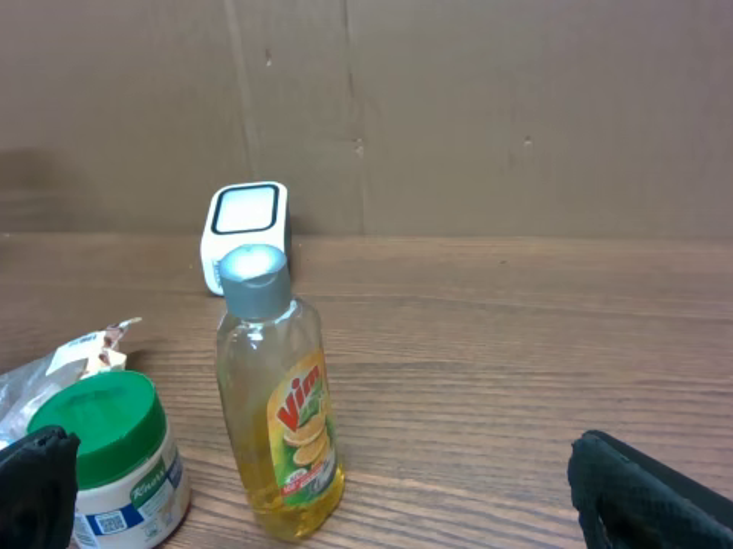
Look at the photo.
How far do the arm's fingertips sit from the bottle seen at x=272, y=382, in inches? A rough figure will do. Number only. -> 5
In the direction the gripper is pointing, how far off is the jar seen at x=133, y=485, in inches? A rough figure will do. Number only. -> 4
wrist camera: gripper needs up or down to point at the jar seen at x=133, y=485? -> down
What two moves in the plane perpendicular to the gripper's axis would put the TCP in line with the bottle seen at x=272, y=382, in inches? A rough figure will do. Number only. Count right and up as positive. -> [-1, -3]
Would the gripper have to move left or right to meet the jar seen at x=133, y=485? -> left
